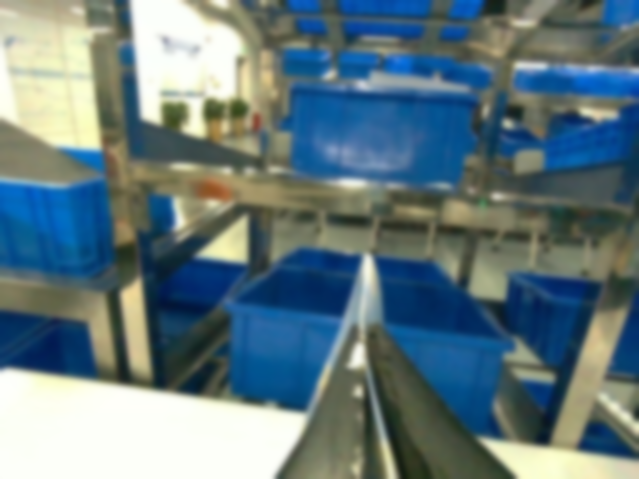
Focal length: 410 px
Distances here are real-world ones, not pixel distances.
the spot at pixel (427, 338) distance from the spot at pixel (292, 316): 0.218 m.
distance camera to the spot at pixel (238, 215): 1.152 m.
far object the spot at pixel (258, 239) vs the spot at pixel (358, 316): The spot at pixel (258, 239).
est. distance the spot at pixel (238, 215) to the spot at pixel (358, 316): 1.081 m.
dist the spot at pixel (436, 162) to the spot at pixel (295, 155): 0.270 m.
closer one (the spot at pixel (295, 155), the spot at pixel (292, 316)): The spot at pixel (292, 316).
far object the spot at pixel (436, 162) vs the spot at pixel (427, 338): The spot at pixel (436, 162).
